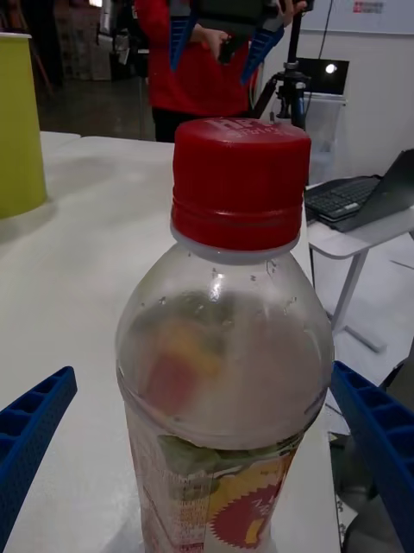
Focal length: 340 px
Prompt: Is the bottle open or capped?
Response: capped

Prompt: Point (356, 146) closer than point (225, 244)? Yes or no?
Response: No

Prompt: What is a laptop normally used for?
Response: It is used for computing tasks such as typing, browsing and running programs.

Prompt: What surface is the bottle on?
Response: a white table

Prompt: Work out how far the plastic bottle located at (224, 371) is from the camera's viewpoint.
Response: 8.2 cm or so.

